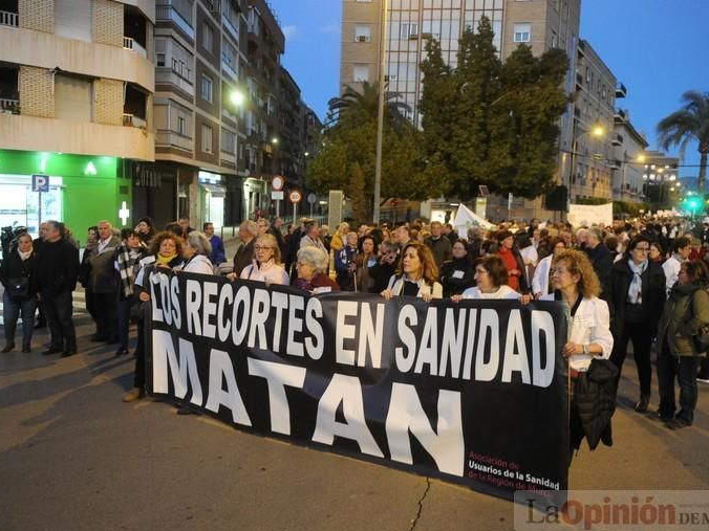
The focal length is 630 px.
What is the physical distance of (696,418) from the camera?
252 inches

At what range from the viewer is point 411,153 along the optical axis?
102ft

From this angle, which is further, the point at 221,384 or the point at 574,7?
the point at 574,7

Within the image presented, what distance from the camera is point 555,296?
5070 millimetres

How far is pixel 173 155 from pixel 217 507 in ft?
96.6

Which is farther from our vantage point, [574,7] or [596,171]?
[596,171]

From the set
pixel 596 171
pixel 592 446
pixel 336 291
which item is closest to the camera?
pixel 592 446

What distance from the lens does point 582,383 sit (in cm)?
434

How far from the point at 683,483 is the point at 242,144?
152 feet

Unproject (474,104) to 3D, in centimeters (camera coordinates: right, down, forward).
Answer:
(646, -868, 3362)

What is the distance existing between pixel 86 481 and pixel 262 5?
5393cm

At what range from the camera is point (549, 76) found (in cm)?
3397

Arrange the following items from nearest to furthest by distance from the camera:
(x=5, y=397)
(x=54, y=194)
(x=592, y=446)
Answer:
(x=592, y=446) → (x=5, y=397) → (x=54, y=194)

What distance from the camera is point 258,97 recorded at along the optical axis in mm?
53832

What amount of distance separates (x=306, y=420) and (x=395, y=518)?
4.36ft

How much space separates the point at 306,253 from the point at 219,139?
36.5m

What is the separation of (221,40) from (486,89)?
17424 mm

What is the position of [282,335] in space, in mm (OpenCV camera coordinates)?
(-610, 598, 5333)

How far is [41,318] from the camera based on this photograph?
34.7 ft

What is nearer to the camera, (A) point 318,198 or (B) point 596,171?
(A) point 318,198

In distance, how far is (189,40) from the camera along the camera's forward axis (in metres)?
33.2

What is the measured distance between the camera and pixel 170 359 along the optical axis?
6.19 m

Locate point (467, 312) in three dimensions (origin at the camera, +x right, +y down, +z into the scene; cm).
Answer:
(82, 34, 453)
